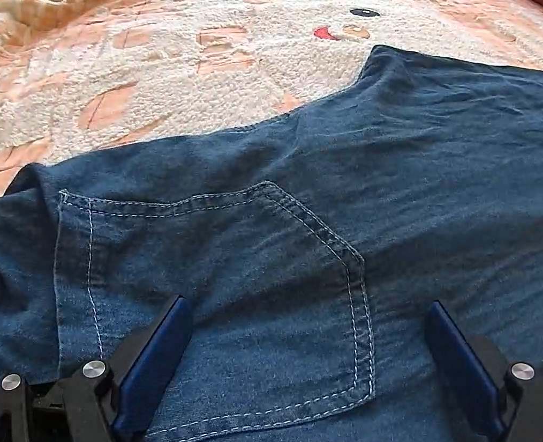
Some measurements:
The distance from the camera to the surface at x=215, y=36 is 26.7 cm.
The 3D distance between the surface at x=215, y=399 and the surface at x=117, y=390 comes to 3.3 cm.
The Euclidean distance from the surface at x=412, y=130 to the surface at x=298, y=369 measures 12.7 cm.
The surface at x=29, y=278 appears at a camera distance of 11.2 cm.
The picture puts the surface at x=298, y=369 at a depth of 9.7 cm.
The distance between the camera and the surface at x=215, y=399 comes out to 9.1 cm.
